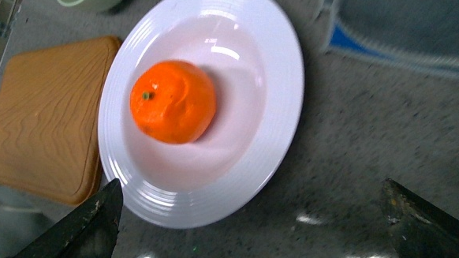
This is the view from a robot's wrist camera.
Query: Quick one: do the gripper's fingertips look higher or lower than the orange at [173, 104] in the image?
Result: lower
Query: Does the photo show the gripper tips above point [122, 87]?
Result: no
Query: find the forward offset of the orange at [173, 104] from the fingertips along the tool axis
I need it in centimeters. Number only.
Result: 14
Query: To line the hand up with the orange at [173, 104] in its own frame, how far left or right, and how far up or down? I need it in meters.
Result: 0.04 left, 0.05 down
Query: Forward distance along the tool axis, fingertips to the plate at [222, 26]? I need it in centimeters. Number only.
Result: 21
